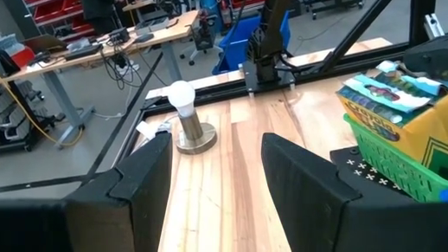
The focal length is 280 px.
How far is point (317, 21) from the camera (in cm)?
352.2
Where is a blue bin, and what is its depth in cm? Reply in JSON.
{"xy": [232, 56], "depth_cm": 199.8}
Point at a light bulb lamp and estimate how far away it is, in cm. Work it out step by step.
Pixel: (195, 139)
Endpoints: (186, 81), (198, 154)
Apparent size = √((198 - 186)² + (154 - 81)²) = 74 px
True size ≈ 16.0 cm
Distance = focal length · true size / apparent size = 280 · 16.0 / 74 = 60.5 cm
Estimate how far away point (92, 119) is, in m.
3.04
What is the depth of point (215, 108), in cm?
76.1
